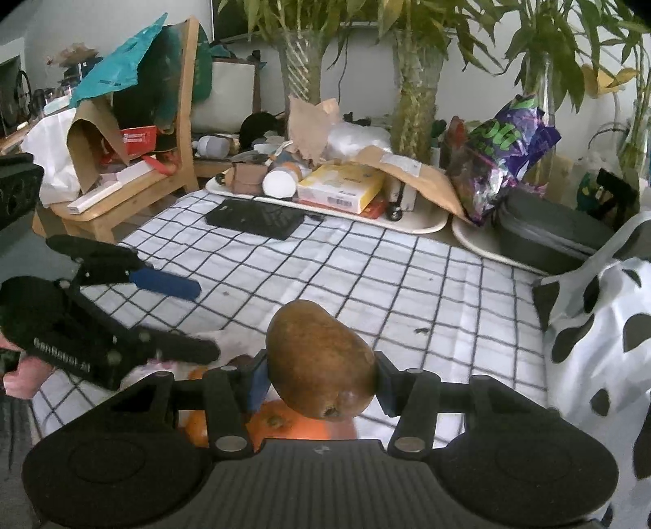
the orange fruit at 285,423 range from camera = 15.9 cm
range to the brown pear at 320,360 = 11.5 cm
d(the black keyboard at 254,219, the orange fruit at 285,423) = 32.6 cm
